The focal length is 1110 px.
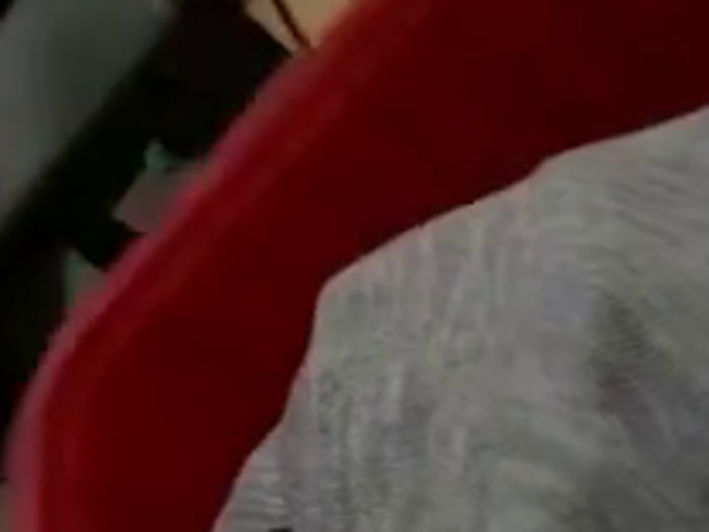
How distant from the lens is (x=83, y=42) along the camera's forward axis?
3.219ft

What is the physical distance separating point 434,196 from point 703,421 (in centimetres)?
28.4

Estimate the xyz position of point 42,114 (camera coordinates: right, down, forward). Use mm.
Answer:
(-270, -130, 961)

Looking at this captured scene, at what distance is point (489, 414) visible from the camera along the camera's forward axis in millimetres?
78

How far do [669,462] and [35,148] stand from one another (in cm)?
88.9

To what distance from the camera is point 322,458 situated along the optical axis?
0.282 ft

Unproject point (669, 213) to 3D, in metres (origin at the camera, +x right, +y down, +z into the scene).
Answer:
(0.025, -0.004, 0.092)

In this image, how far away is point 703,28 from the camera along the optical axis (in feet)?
1.173

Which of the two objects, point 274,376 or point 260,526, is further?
point 274,376

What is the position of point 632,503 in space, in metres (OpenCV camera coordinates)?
(0.018, 0.015, 0.073)

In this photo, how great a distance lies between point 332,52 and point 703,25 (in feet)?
0.374

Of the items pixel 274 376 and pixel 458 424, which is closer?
pixel 458 424

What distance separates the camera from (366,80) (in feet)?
1.113

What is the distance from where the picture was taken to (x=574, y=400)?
0.077 m

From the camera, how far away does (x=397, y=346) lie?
0.288 ft

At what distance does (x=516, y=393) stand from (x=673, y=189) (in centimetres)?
2.7

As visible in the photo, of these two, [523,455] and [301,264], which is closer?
[523,455]

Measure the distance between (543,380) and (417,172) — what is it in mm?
280

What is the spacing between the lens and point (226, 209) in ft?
1.146

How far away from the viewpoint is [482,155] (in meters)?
0.357

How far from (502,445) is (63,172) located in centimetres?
83.8
